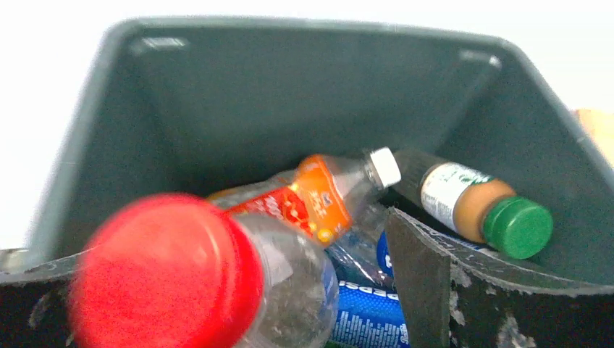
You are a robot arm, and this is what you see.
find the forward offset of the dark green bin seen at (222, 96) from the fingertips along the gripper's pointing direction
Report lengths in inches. around 4.9 inches
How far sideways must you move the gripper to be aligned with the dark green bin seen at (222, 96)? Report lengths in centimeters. left by 6.1 centimeters
